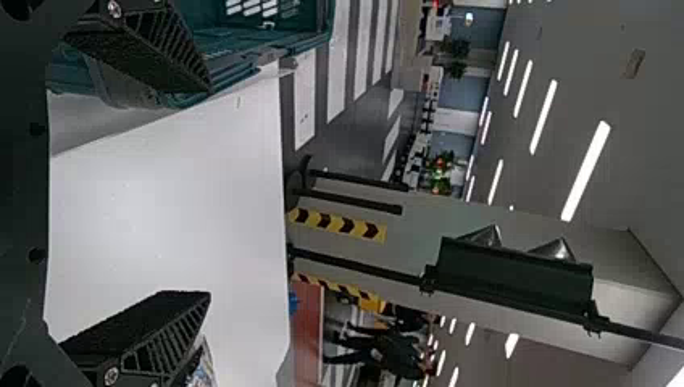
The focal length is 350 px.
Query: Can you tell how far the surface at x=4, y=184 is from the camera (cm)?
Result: 13 centimetres.
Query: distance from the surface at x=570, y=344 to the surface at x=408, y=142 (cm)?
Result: 985 centimetres.
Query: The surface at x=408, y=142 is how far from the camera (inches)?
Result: 471 inches.
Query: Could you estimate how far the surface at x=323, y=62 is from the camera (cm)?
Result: 294 centimetres.
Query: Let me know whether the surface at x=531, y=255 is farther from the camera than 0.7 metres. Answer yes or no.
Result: Yes.
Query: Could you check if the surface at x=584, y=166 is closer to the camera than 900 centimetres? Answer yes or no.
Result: Yes.
